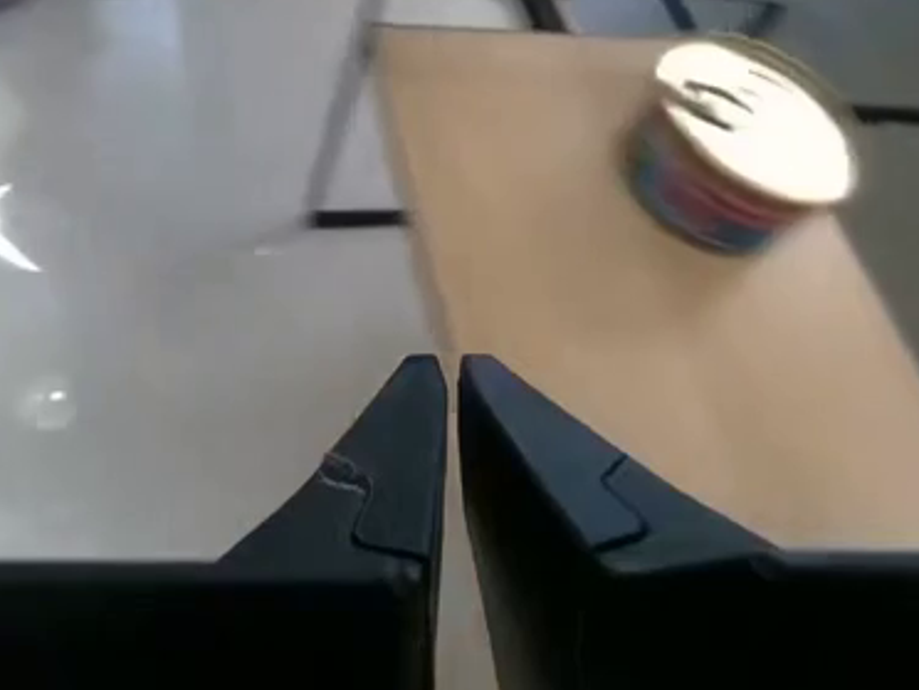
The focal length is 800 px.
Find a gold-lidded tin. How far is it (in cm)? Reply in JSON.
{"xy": [742, 154], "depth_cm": 29.4}
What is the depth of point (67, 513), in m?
0.351
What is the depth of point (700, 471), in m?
0.270
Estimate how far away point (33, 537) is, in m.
0.343
